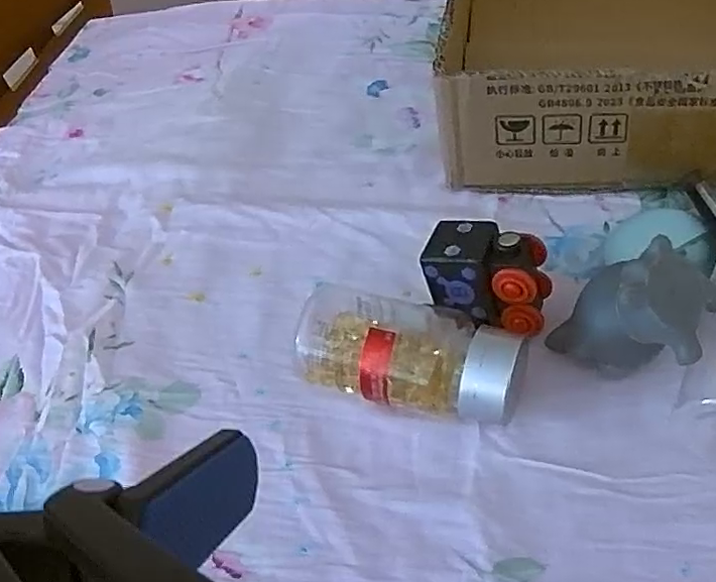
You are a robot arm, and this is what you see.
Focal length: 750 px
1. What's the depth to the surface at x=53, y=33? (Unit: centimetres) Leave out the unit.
70.0
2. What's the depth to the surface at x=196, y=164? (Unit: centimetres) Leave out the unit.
45.9
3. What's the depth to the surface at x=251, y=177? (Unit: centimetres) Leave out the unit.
44.5
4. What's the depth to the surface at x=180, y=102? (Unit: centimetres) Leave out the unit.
51.2
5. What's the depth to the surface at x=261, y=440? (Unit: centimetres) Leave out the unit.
32.8
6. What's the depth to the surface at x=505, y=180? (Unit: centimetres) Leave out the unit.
39.8
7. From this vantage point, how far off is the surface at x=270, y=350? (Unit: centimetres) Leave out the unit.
36.0
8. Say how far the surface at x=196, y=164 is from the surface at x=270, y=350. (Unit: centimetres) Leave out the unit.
15.6
